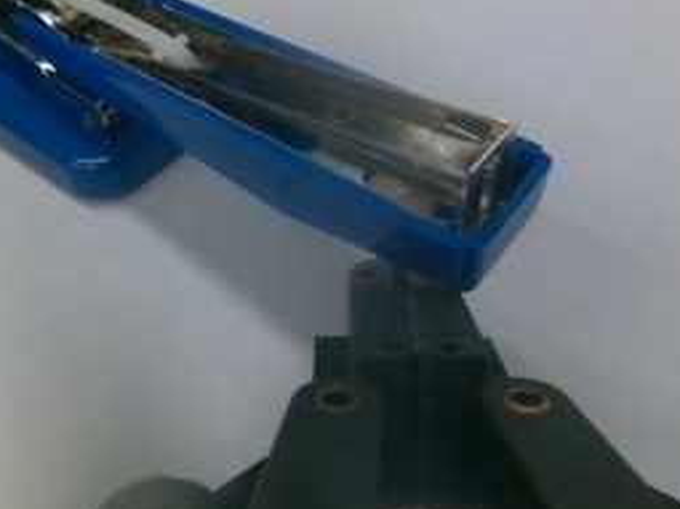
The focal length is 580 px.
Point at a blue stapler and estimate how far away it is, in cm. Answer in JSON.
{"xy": [110, 78], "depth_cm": 11.6}
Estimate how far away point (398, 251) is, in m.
0.079
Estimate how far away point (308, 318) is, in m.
0.123
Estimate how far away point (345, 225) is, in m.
0.082
